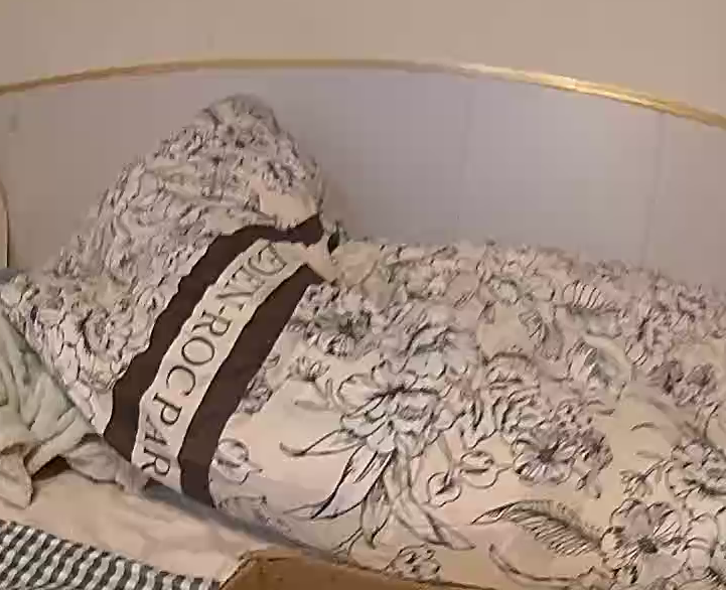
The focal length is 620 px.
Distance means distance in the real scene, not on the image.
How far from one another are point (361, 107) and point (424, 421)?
877mm

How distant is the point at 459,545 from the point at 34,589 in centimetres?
42.3

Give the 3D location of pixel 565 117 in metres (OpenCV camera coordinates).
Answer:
(0.411, -0.379, 1.200)

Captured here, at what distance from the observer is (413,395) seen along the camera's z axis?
62.4 cm

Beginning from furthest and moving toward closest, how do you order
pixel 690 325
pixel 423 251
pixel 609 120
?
pixel 609 120 > pixel 423 251 > pixel 690 325

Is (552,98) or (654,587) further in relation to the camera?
(552,98)

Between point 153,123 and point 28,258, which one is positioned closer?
point 153,123

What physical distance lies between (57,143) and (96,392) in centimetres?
115.3

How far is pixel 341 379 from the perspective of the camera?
0.620m

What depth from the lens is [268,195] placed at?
902 millimetres

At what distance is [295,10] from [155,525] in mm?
1116

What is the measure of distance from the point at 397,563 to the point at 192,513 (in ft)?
0.856

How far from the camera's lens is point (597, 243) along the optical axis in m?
1.237

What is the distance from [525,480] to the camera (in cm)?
57.3

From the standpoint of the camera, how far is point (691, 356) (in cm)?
77.5

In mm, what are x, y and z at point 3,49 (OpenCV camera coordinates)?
(-1002, -777, 1498)

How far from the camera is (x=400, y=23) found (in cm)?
124.4

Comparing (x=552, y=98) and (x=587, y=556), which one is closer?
(x=587, y=556)

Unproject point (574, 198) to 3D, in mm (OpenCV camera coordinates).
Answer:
(433, -213, 1232)

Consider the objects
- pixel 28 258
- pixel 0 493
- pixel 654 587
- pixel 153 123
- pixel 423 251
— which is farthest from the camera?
pixel 28 258

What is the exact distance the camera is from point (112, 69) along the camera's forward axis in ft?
4.675

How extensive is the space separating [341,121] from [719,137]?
799 millimetres

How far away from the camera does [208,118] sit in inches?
40.91
